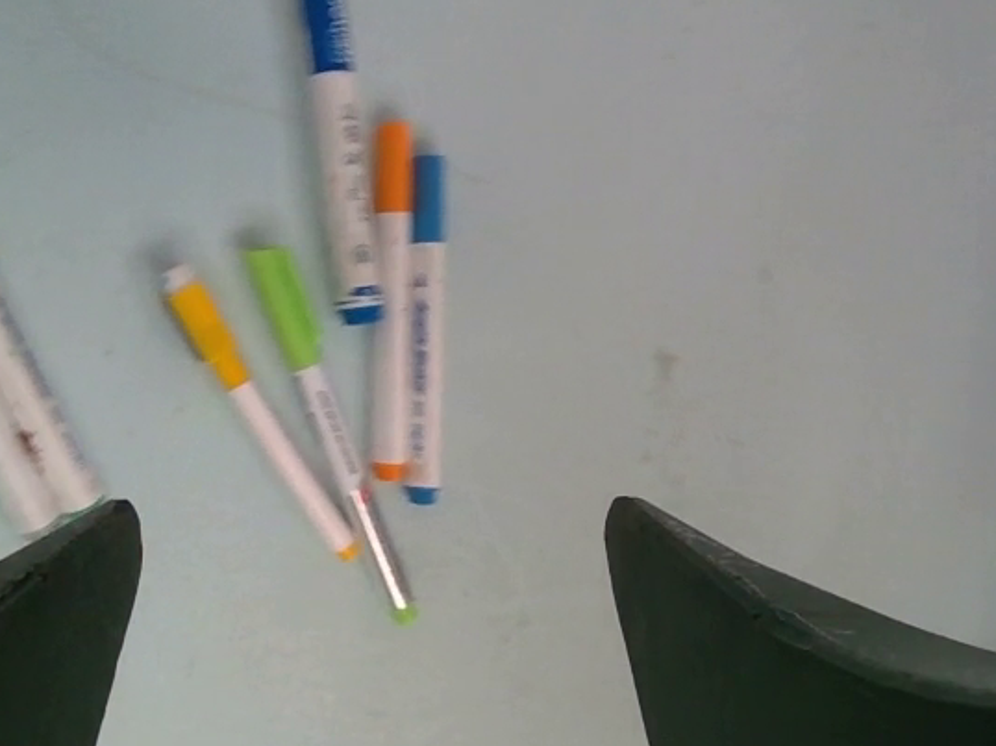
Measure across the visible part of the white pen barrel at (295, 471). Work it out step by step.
True span: about 6.9 cm
Edge pixels: (237, 387), (349, 550)
Apparent span = sqrt((349 - 237)^2 + (550 - 387)^2) = 198 px
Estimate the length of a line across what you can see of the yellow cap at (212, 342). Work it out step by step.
True span: about 3.9 cm
Edge pixels: (174, 271), (236, 385)
Apparent span = sqrt((236 - 174)^2 + (385 - 271)^2) = 130 px
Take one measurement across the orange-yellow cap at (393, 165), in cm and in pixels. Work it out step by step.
True span: about 3.0 cm
Edge pixels: (393, 121), (393, 211)
Apparent span = 211 - 121 = 90 px
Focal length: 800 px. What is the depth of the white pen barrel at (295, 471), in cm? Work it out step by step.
Depth = focal length * true span / apparent span = 800 * 6.9 / 198 = 27.9 cm
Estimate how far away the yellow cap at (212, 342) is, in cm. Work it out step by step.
Depth = focal length * true span / apparent span = 800 * 3.9 / 130 = 24.0 cm
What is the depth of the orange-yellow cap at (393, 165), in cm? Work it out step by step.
Depth = focal length * true span / apparent span = 800 * 3.0 / 90 = 26.7 cm
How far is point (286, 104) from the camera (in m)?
0.260
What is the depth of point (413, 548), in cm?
29.5
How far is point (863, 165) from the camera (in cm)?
38.0
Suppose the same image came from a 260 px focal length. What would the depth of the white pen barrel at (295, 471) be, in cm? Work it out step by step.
Depth = focal length * true span / apparent span = 260 * 6.9 / 198 = 9.1 cm
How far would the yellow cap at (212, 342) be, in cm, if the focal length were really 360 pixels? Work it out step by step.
Depth = focal length * true span / apparent span = 360 * 3.9 / 130 = 10.8 cm
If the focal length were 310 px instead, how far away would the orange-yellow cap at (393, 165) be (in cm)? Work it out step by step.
Depth = focal length * true span / apparent span = 310 * 3.0 / 90 = 10.3 cm
